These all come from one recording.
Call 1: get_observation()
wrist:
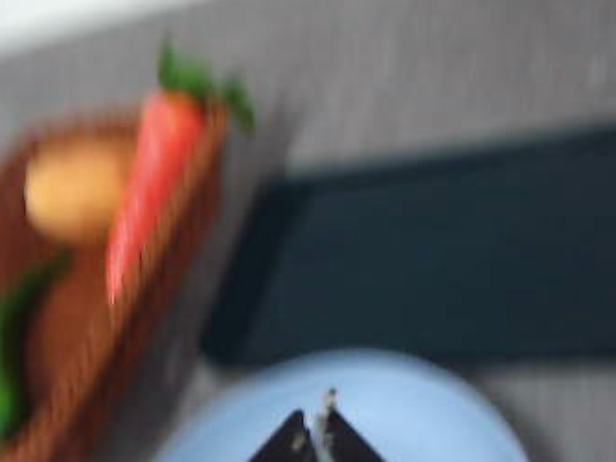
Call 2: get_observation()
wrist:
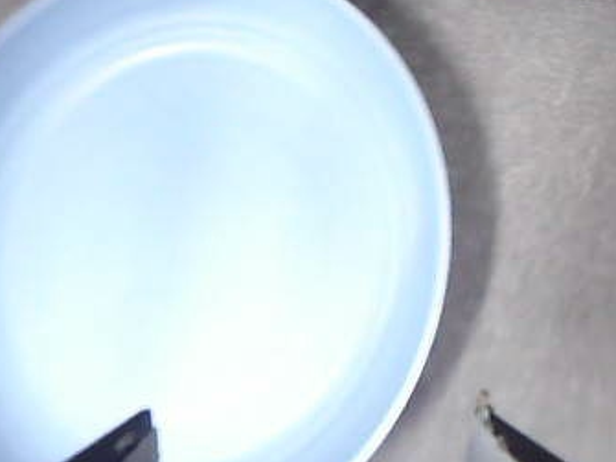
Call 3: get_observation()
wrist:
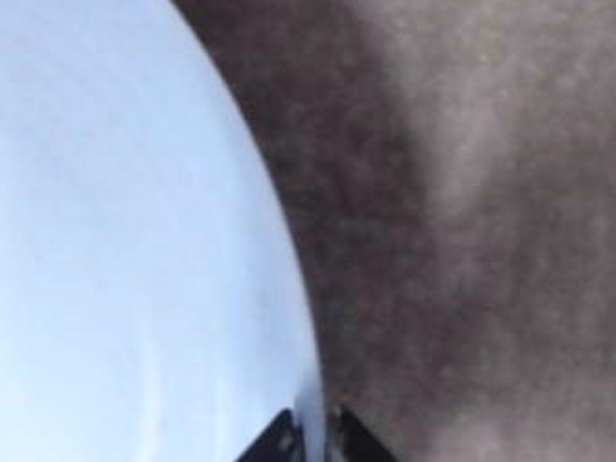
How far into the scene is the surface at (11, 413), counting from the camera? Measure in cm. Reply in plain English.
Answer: About 16.5 cm.
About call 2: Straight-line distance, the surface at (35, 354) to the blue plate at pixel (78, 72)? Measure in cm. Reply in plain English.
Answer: Best guess: 10.8 cm.
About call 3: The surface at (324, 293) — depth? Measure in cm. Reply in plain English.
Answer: About 14.5 cm.
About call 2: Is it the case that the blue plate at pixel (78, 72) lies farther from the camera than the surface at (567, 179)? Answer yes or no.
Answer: yes
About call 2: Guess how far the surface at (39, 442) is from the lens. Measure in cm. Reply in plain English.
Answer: About 29.4 cm from the camera.
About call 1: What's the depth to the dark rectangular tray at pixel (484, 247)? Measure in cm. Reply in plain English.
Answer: That's 44.2 cm.
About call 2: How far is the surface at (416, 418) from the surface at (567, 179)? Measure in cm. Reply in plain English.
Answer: Looks like 8.8 cm.
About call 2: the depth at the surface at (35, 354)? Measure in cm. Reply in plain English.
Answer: Its depth is about 30.3 cm.
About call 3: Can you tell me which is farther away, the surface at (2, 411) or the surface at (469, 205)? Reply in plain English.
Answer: the surface at (2, 411)
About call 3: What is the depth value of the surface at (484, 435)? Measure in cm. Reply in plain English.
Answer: Depth: 13.8 cm.
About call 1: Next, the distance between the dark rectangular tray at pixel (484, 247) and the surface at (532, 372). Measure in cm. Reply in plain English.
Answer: Estimated: 8.3 cm.
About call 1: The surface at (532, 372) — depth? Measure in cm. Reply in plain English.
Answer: I'd estimate 38.3 cm.
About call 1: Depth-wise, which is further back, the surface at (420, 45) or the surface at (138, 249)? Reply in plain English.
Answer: The surface at (420, 45), I'd say.
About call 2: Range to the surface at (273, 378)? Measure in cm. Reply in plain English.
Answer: Roughly 27.4 cm.
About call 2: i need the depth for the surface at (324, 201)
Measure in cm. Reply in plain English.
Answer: 28.0 cm.
